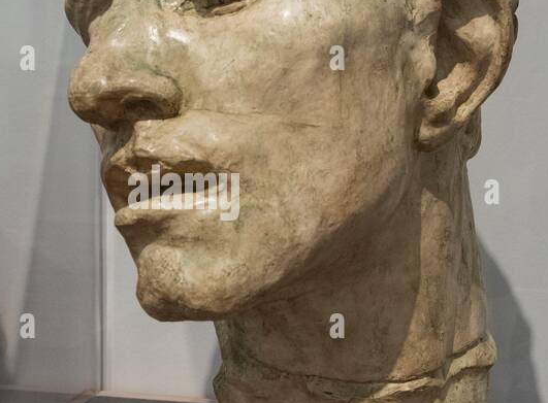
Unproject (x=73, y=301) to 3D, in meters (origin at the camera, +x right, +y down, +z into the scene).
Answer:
(-0.64, 0.32, 3.47)

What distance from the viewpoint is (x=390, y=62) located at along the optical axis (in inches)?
75.2

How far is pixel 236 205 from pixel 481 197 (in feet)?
5.27

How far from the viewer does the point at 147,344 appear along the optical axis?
11.7 ft

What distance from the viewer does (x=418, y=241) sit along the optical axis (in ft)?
6.95

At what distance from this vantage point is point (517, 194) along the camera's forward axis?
326 cm

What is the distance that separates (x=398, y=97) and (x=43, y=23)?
1648 mm

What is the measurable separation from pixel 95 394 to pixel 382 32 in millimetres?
2091

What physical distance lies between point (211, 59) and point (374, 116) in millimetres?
295

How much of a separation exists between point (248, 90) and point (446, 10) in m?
0.46

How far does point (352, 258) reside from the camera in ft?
6.71

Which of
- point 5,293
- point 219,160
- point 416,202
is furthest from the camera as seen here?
point 5,293

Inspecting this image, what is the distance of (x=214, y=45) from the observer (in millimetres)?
1800

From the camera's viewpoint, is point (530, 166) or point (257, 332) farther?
point (530, 166)

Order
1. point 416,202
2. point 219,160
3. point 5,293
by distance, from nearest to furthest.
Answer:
point 219,160, point 416,202, point 5,293

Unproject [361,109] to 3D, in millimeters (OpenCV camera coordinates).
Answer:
(144, -152, 1863)

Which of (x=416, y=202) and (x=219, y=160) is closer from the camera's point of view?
(x=219, y=160)

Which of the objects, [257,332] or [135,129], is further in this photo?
[257,332]

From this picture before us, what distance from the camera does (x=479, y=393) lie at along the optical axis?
7.54 ft

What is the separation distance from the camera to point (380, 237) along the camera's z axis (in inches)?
81.0

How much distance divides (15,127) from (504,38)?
164cm

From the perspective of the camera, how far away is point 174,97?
180 cm

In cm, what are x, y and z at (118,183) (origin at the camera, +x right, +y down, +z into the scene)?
(-26, -3, 186)
